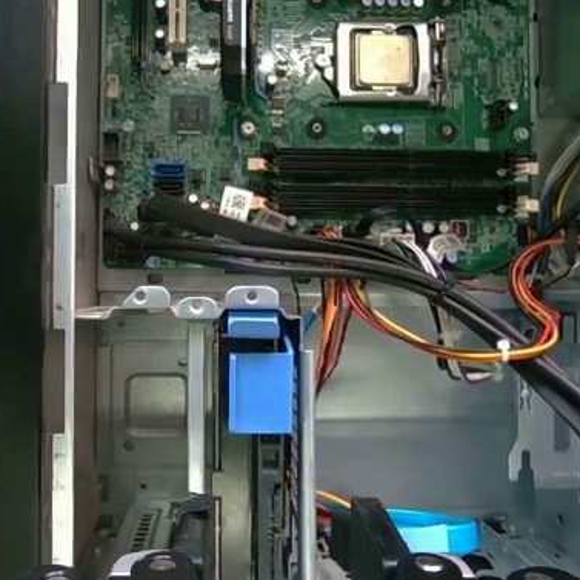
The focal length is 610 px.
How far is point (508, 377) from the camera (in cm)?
36.4
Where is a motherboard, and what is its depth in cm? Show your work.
Pixel: (319, 57)
Endpoints: (103, 85), (531, 85)
Size in pixels = 531 - 103 = 428 px
True size ≈ 24.6 cm
Distance from the camera = focal length · true size / size in pixels = 610 · 24.6 / 428 = 35.1 cm
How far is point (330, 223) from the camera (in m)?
0.337
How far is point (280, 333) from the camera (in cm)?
20.8
